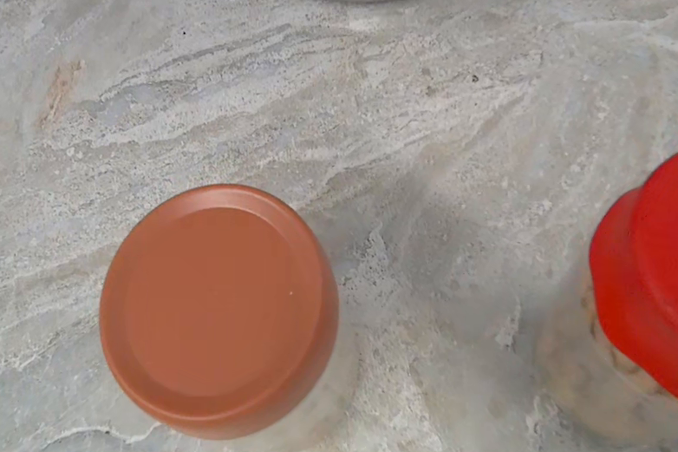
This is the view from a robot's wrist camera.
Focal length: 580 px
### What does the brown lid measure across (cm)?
8 cm

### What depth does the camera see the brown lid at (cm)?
20 cm

